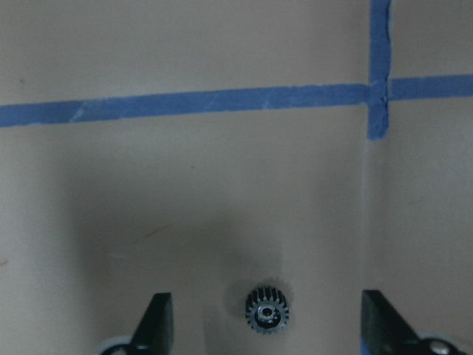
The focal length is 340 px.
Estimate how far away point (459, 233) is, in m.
0.173
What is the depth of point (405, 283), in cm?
17.9
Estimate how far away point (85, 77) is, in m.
0.158
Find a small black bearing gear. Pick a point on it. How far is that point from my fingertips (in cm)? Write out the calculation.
Where the fingertips would meet: pixel (265, 301), depth ≈ 16.0 cm
Small black bearing gear: pixel (267, 310), depth ≈ 17.8 cm
Forward = object depth - fingertip depth = 17.8 - 16.0 = 1.8 cm
Right of the fingertips ≈ 0.2 cm
Down from the fingertips ≈ 1.1 cm
Total distance = √(forward² + right² + down²) = √(1.8² + 0.2² + 1.1²) = 2.1 cm
